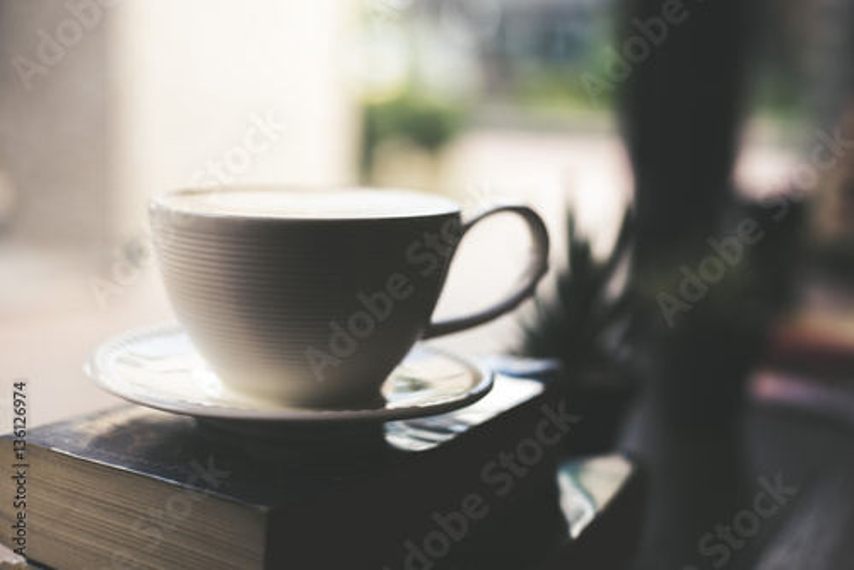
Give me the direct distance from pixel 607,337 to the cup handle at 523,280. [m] approximately 0.228 m
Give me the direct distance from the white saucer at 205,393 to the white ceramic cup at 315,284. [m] approximately 0.061 m
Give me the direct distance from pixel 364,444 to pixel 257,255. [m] approximately 0.081 m
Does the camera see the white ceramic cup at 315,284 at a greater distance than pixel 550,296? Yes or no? no
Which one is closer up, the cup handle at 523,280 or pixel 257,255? pixel 257,255
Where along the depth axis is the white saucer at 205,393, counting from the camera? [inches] approximately 18.3 in
